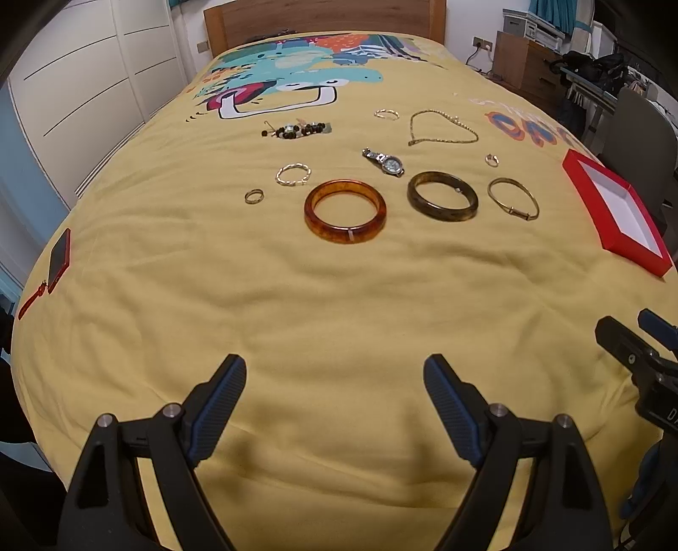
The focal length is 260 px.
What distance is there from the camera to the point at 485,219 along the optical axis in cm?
21.9

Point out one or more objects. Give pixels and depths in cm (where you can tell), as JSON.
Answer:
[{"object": "wristwatch", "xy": [384, 162], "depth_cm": 27.0}, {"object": "red phone", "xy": [59, 260]}, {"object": "thin gold bangle", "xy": [513, 198]}, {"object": "amber bangle", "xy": [344, 211]}, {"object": "yellow bedspread", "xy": [339, 305], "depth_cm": 18.8}, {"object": "bead bracelet", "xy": [296, 129]}]

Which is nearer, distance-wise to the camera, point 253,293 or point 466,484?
point 466,484

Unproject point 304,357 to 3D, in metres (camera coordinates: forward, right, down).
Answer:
(0.169, -0.021, 0.048)

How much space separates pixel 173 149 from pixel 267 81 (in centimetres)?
36.7

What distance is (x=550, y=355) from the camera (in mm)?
146

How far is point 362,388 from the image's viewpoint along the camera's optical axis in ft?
0.507

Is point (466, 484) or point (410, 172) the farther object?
point (410, 172)

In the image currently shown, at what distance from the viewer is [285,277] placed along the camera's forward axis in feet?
0.667

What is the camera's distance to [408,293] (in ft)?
0.617

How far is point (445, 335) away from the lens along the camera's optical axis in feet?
0.550

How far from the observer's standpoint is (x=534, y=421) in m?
0.061

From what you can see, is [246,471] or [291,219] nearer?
[246,471]

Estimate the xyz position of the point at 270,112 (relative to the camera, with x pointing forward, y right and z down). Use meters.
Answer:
(0.378, -0.116, -0.306)

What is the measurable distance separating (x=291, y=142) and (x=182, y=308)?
0.250m

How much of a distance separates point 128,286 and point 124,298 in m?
0.015

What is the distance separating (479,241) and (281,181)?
209 millimetres

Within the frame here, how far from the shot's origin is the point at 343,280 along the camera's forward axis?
0.199 meters
